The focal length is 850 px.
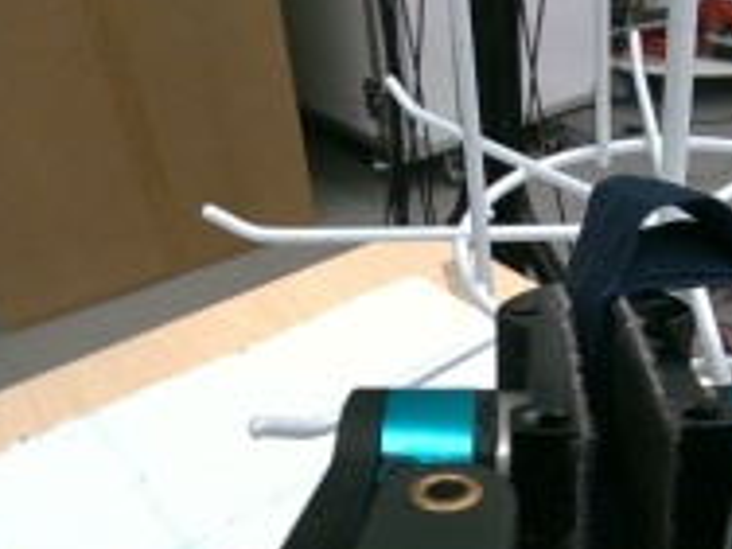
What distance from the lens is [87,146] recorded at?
6.117 ft

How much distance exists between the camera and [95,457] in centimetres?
46.9

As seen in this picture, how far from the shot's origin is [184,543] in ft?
1.323

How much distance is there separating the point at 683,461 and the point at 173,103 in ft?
6.310

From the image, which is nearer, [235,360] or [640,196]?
[640,196]

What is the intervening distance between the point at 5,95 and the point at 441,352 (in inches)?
58.63

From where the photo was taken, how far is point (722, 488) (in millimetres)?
75

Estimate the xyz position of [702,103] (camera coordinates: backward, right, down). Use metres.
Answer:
(-2.716, 1.122, -0.573)

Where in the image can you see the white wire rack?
(675,153)

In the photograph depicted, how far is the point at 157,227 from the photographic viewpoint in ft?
6.572

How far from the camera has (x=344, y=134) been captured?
8.526 feet

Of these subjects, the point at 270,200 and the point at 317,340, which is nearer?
the point at 317,340

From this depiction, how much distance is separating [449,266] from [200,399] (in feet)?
0.696

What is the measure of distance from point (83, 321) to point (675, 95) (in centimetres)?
191.1

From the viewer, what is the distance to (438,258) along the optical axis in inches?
25.13

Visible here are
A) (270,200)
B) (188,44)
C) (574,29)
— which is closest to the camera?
(188,44)

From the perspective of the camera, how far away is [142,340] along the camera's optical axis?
59.2 centimetres

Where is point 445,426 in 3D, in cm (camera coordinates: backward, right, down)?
(-8.8, 0.9, 1.6)
